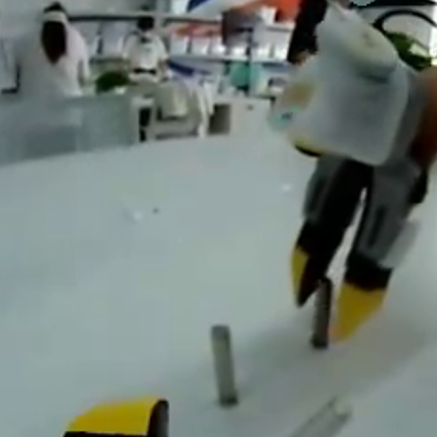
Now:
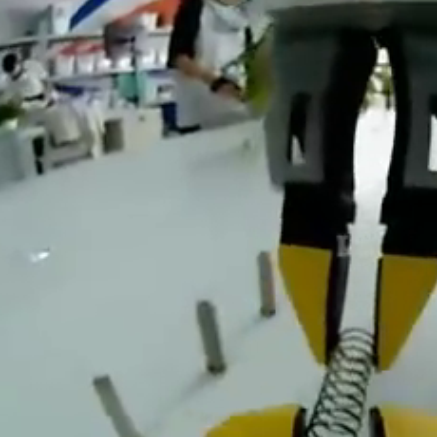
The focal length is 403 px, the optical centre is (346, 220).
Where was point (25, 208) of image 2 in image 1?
[133, 170]
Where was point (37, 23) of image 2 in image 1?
[154, 0]
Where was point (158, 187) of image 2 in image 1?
[269, 174]
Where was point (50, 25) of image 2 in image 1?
[167, 4]
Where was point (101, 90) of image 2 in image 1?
[212, 74]
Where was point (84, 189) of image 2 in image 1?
[194, 163]
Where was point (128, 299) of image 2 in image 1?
[235, 270]
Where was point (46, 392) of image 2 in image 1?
[143, 337]
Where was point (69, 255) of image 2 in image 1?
[177, 221]
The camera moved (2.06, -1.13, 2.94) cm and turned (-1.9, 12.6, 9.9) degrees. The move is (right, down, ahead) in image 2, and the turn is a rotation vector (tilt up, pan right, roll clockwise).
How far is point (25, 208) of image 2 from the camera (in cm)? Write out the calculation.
Match in image 1: (133, 170)
Lens distortion: too large to triangulate
Depth ≈ 64.3 cm
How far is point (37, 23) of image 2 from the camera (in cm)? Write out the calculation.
Match in image 1: (154, 0)
Lens distortion: too large to triangulate
Depth ≈ 324.2 cm
